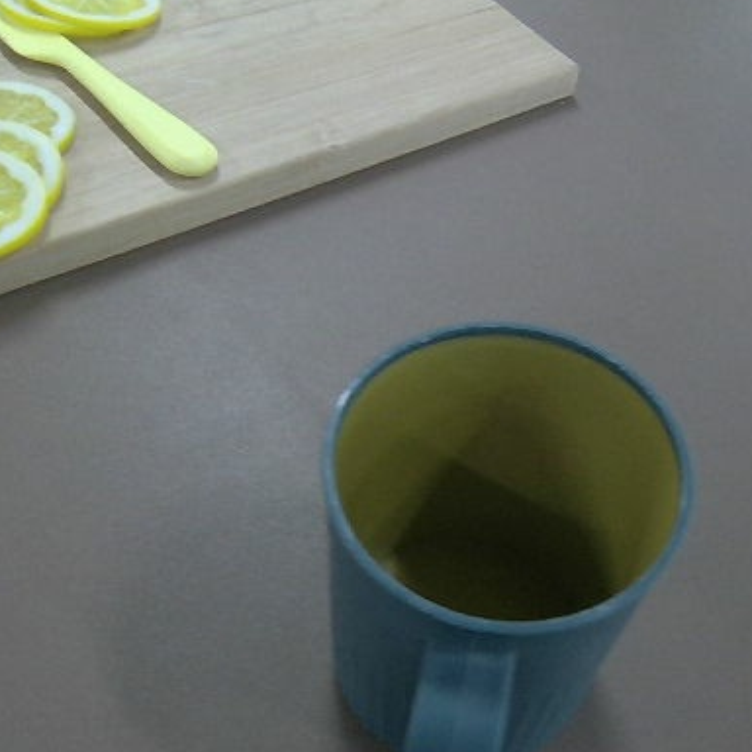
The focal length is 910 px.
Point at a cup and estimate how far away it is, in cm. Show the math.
Position in the image: (506, 469)
Endpoints: (359, 718), (586, 345)
Size in the image = √((586 - 359)² + (718 - 345)²) = 437 px
Physical size ≈ 11.5 cm
Distance = focal length · physical size / size in the image = 910 · 11.5 / 437 = 23.9 cm
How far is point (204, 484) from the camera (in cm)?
29.6
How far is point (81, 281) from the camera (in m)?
0.34
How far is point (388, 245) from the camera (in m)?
0.38
